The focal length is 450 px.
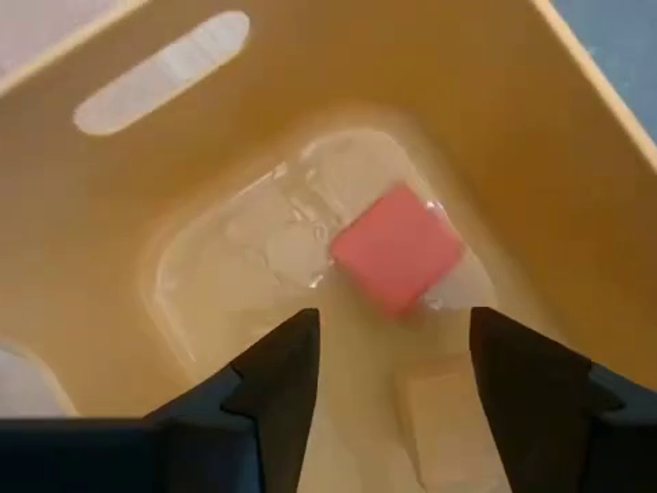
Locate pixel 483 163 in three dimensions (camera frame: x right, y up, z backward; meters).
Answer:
(0.047, 0.025, -0.133)

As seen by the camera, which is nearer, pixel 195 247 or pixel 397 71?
pixel 397 71

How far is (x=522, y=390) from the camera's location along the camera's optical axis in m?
0.08

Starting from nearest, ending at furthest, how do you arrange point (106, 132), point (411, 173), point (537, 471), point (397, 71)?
point (537, 471), point (106, 132), point (397, 71), point (411, 173)

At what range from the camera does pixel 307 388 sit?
0.292 feet

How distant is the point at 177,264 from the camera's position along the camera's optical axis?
158 millimetres

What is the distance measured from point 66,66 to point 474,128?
0.330 feet

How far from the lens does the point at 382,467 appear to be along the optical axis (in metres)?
0.15

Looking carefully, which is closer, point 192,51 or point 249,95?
point 249,95

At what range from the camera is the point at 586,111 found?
85mm

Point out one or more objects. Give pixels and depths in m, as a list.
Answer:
- small red cube [394,252]: 0.127 m

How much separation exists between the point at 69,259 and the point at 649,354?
162 millimetres

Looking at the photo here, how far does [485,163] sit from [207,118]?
0.08 m

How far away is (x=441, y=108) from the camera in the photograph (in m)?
0.13

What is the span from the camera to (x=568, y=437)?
6.3cm

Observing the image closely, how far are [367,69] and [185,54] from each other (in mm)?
75

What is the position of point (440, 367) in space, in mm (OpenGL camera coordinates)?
(33, -36, -131)

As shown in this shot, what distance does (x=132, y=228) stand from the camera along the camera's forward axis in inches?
5.86
